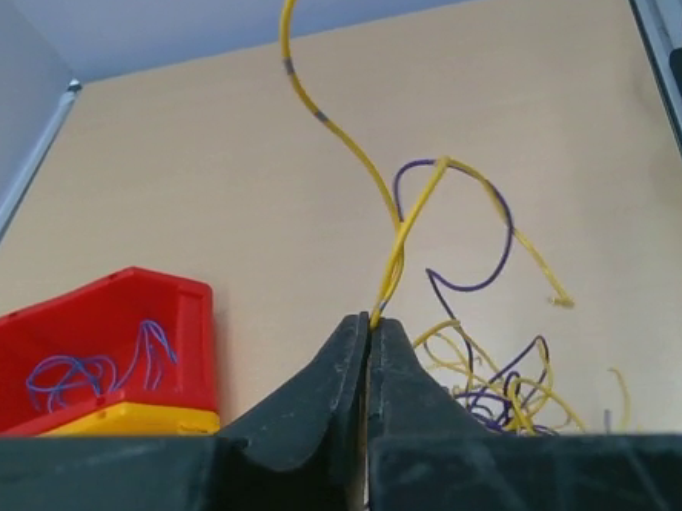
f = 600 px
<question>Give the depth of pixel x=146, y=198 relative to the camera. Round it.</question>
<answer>67 centimetres.</answer>
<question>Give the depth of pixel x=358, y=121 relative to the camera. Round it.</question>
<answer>63 centimetres.</answer>
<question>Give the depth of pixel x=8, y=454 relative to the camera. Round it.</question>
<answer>4 centimetres.</answer>
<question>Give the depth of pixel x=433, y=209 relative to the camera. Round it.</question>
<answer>53 centimetres.</answer>
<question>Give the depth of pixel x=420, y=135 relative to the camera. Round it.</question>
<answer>59 centimetres.</answer>
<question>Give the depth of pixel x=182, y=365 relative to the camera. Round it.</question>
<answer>46 centimetres.</answer>
